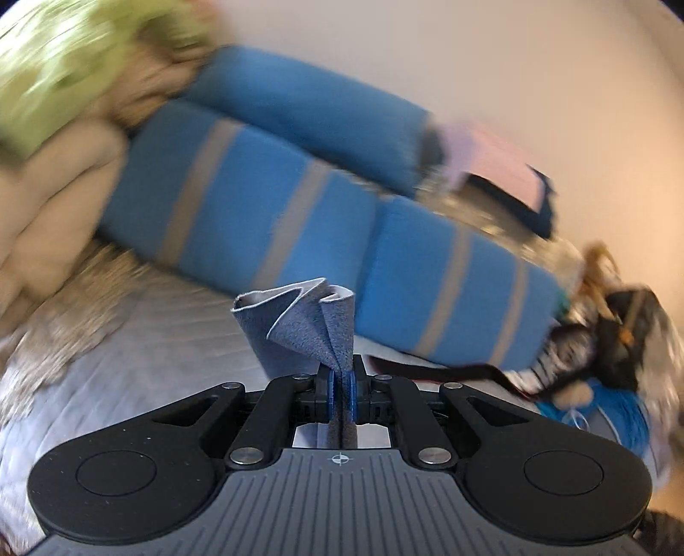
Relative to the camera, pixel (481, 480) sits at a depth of 0.05 meters.
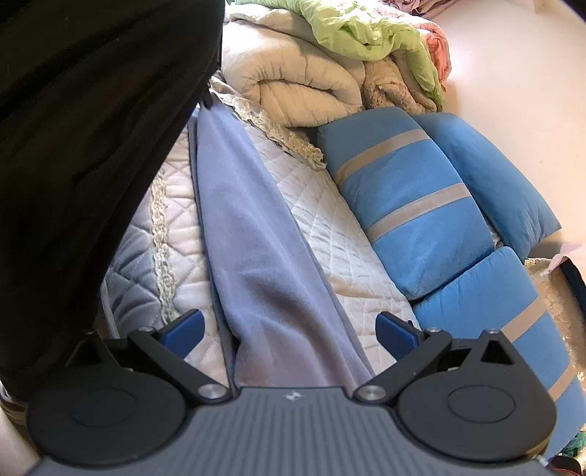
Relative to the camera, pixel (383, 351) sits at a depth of 0.38 meters.
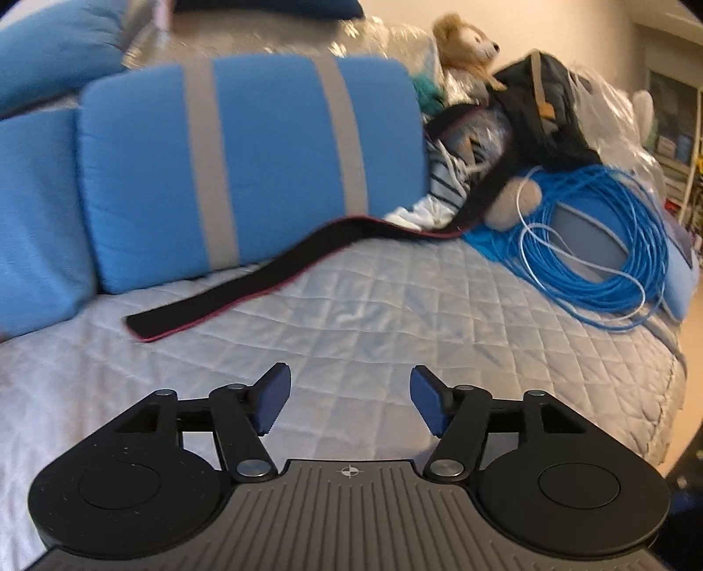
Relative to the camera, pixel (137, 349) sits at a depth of 0.31 meters.
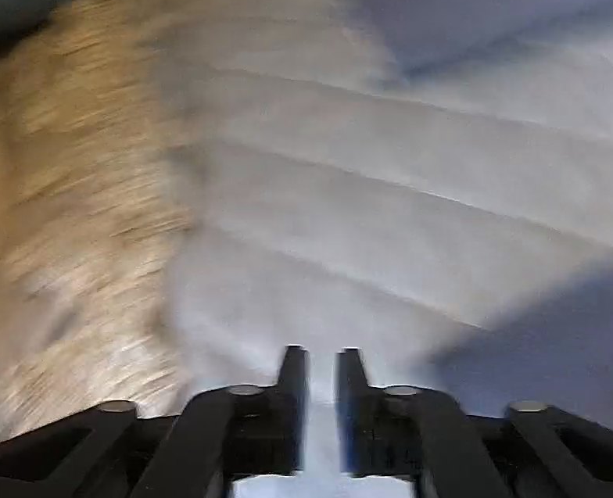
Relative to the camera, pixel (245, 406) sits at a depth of 0.10 meters.
